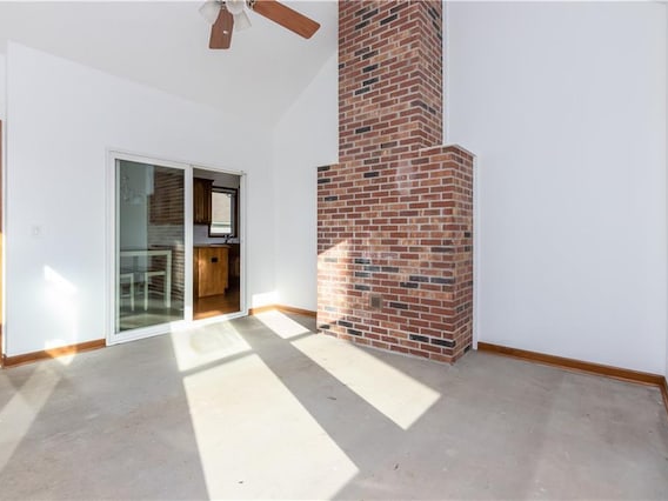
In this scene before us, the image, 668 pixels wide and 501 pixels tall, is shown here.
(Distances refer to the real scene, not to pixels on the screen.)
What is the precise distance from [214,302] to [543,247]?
14.8 ft

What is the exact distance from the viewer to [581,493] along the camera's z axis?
1651mm

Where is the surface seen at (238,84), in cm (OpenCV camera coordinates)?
(-115, -199, 431)

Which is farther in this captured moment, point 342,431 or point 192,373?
point 192,373

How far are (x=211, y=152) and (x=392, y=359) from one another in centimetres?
321

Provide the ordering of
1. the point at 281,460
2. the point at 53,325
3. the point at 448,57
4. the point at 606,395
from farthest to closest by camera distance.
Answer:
the point at 448,57 > the point at 53,325 > the point at 606,395 > the point at 281,460

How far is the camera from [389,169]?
354cm

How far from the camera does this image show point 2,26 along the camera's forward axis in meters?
2.79

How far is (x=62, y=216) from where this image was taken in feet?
10.6

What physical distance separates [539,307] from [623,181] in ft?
3.93

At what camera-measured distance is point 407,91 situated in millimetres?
3446

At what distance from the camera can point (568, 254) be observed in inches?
125

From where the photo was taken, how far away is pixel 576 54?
10.3 ft

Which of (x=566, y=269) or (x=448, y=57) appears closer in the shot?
(x=566, y=269)

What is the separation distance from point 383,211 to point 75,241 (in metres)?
2.95

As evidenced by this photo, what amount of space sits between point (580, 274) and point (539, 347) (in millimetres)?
729

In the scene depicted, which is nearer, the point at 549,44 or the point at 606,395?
the point at 606,395

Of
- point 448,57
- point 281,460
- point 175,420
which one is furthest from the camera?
point 448,57

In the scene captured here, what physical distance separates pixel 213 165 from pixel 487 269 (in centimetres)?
336

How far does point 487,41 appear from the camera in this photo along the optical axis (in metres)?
3.59

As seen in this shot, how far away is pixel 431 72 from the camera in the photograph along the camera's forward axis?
3.59 metres

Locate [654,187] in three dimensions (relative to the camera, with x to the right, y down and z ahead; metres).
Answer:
(2.40, -0.47, 2.85)

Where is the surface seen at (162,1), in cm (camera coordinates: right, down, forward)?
(-152, -220, 314)
